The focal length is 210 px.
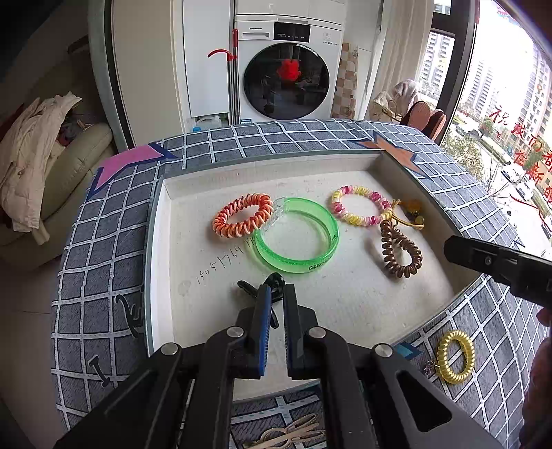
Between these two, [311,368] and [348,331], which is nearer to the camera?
[311,368]

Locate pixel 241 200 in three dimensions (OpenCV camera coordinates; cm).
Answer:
(-3.4, -3.4, 19.7)

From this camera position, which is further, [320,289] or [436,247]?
[436,247]

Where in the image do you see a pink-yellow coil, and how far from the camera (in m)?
[361,206], 0.227 m

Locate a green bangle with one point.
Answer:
[297, 238]

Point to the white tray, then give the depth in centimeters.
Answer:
(160, 276), 15.1 centimeters

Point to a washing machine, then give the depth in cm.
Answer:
(288, 69), 89.4 cm

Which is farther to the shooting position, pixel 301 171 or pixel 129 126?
pixel 129 126

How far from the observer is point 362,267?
177 millimetres

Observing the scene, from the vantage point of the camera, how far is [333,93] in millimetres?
1072

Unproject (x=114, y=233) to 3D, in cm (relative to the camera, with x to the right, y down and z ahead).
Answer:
(-18.8, -0.2, 19.1)

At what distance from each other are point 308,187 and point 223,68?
108.0 centimetres

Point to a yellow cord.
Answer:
(406,223)

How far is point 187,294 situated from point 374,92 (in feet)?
4.535

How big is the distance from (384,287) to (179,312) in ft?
0.562

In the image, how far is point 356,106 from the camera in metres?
1.213

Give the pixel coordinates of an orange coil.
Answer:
[242, 219]

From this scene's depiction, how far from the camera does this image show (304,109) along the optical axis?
111.3cm

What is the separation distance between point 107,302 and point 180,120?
887 millimetres

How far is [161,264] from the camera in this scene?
159 millimetres

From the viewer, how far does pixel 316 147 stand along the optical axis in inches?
12.04

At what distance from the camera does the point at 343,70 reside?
0.983m

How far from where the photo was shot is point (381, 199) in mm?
225
